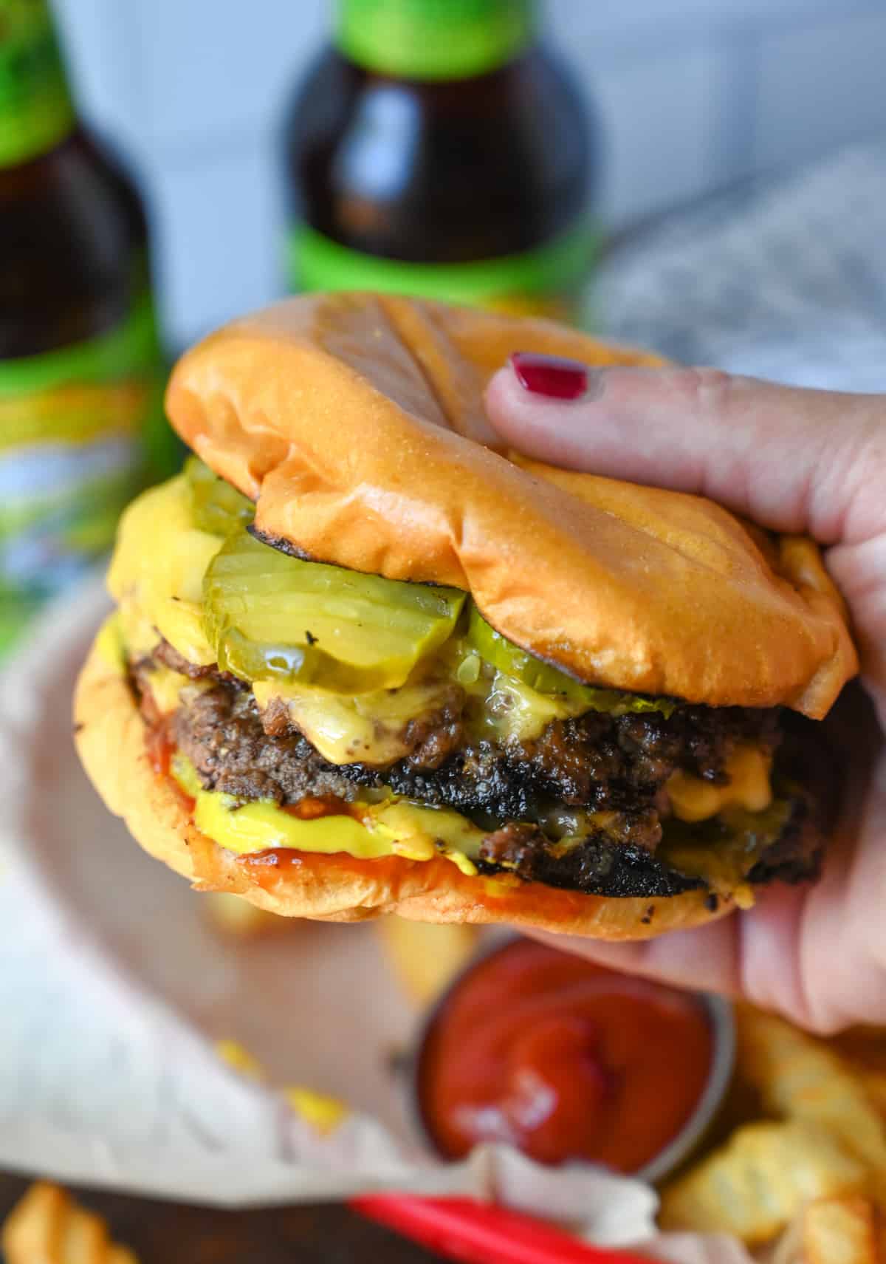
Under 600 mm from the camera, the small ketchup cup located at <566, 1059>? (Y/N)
Y
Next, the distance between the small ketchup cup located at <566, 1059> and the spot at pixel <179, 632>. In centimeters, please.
13.0 cm
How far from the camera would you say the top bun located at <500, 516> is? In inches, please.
11.5 in
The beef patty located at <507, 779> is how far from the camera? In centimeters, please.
30.8 cm
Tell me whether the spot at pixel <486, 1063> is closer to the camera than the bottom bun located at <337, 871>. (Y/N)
N
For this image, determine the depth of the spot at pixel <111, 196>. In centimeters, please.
49.6 cm
